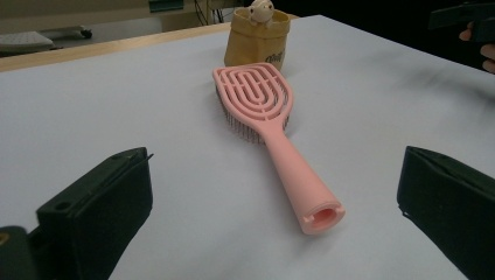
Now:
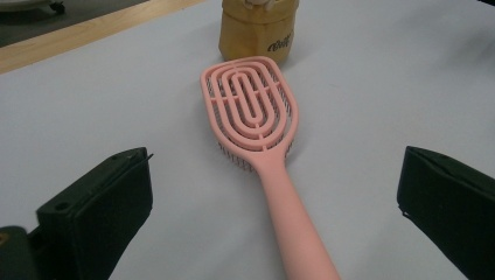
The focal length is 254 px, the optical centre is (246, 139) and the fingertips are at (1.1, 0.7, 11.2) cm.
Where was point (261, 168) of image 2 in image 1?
[265, 132]
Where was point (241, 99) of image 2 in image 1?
[246, 87]
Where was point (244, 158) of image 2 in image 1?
[250, 124]
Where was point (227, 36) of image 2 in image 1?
[232, 49]
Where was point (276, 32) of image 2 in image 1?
[272, 46]
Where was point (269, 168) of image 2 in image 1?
[271, 132]
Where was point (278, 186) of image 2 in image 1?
[279, 142]
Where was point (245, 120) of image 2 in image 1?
[250, 99]
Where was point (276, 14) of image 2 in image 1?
[273, 32]
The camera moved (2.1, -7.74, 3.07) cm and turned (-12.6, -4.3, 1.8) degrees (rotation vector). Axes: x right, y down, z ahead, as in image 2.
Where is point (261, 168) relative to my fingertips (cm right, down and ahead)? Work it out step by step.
In image 1: (265, 132)
Lens distortion: small
Without the rotation = (265, 132) rotated by (12.6, 4.3, -1.8) degrees = (284, 74)
Disparity in y = 74 - 168 = -94 px
Pixels from centre = 74 - 139 = -65 px
Depth = (focal length * move down - pixels from centre * move ahead) / disparity = (254 * (-7.74) - (-65) * 3.07) / (-94) = (-1965.96 - (-199.55)) / (-94) = -1766.41 / (-94) = 18.8 cm
Right of the camera = (x - centre x) * depth / focal length = (261 - 246) * 18.8 / 254 = 1.1 cm
Down from the camera = (y - centre y) * depth / focal length = (168 - 139) * 18.8 / 254 = 2.1 cm
From the fingertips = (right, down, depth) - fingertips = (1.1, 2.1, 18.8) - (1.1, 0.7, 11.2) = (0.0, 1.4, 7.6) cm
Would the fingertips close on that exact spot? no
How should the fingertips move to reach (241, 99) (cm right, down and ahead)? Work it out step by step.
In image 1: (246, 87)
Lens distortion: small
Without the rotation = (246, 87) rotated by (12.6, 4.3, -1.8) degrees = (263, 24)
Disparity in y = 24 - 99 = -75 px
Pixels from centre = 24 - 139 = -115 px
Depth = (focal length * move down - pixels from centre * move ahead) / disparity = (254 * (-7.74) - (-115) * 3.07) / (-75) = (-1965.96 - (-353.05)) / (-75) = -1612.91 / (-75) = 21.5 cm
Right of the camera = (x - centre x) * depth / focal length = (241 - 246) * 21.5 / 254 = -0.4 cm
Down from the camera = (y - centre y) * depth / focal length = (99 - 139) * 21.5 / 254 = -3.4 cm
From the fingertips = (right, down, depth) - fingertips = (-0.4, -3.4, 21.5) - (1.1, 0.7, 11.2) = (-1.5, -4.1, 10.3) cm
Would the fingertips close on that exact spot? no
